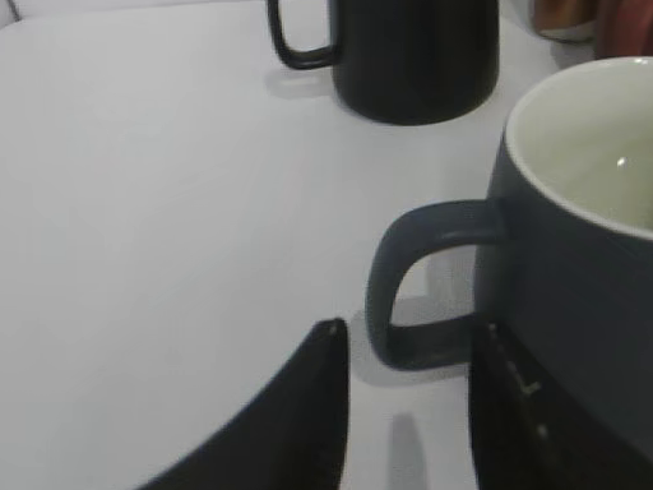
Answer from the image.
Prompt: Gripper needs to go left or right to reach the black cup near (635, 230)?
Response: right

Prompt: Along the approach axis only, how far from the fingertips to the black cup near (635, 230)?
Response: 2.0 centimetres

